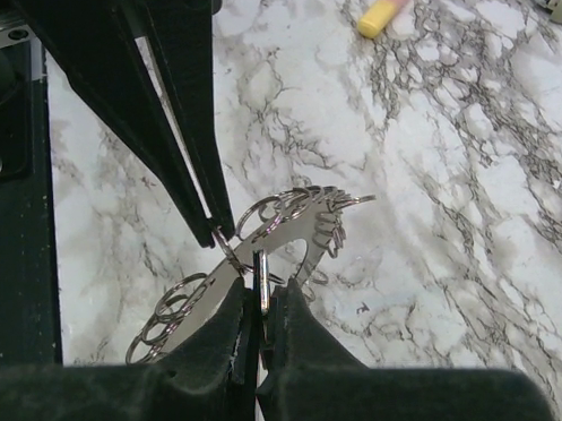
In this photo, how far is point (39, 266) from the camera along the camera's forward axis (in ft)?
1.090

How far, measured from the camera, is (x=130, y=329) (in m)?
0.307

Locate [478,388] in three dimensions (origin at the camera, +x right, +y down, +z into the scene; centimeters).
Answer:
(1.4, 1.3, 3.1)

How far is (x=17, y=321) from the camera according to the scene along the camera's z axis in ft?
1.024

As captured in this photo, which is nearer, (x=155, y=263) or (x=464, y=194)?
(x=155, y=263)

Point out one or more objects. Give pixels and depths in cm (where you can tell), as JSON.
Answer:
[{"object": "keyring", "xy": [290, 202]}, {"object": "keys", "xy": [178, 302]}, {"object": "yellow-pink marker", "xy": [390, 3], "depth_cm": 44.2}, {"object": "marble table", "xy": [469, 239], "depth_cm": 33.4}]

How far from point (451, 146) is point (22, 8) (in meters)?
0.346

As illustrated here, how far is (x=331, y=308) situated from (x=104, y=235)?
18.2 centimetres

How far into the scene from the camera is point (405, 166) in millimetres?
367

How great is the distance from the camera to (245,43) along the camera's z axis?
1.452 feet

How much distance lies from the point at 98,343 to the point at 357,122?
0.271 metres

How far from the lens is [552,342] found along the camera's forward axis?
294mm

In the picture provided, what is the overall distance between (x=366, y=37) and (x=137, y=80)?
378 millimetres

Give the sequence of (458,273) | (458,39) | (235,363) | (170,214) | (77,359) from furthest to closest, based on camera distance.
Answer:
(458,39)
(170,214)
(458,273)
(77,359)
(235,363)

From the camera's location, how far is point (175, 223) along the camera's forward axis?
34.7 centimetres

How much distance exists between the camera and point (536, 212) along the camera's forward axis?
0.344 metres

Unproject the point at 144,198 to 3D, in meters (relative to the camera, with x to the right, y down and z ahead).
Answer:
(-0.110, -0.009, 0.359)

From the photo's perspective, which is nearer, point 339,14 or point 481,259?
point 481,259
